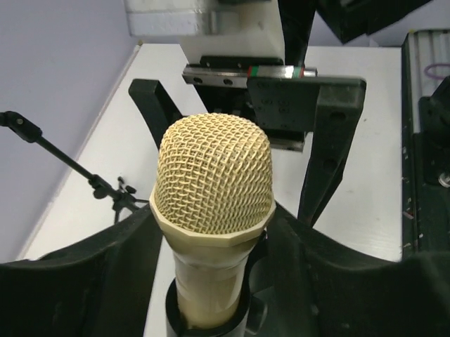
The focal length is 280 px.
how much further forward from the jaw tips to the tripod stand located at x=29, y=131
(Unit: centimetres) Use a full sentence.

Counting only the direction the gripper points, the tripod stand located at x=29, y=131 is ahead of the jaw tips by 15cm.

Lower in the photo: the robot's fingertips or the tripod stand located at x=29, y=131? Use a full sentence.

The robot's fingertips are lower in the photo.

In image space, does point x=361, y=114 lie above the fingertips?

Yes.

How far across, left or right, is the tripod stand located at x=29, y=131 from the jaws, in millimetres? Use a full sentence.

I need to move sideways to line up with the tripod stand located at x=29, y=131, and the move is 218mm left.

